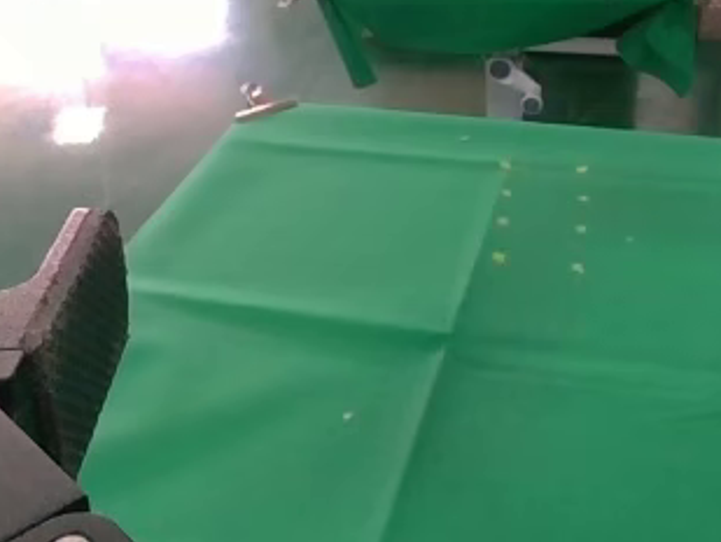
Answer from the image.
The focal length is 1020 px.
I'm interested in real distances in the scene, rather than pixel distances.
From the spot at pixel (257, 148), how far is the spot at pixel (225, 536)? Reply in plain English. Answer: 44.1 centimetres
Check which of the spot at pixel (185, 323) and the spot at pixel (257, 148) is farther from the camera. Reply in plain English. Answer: The spot at pixel (257, 148), it's more distant.
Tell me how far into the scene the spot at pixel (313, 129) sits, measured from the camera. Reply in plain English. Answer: Approximately 99.7 centimetres.
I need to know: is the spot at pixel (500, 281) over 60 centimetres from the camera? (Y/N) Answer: Y
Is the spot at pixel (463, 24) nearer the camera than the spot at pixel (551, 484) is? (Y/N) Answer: N
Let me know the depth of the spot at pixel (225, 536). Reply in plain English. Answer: I'd estimate 62.8 centimetres.
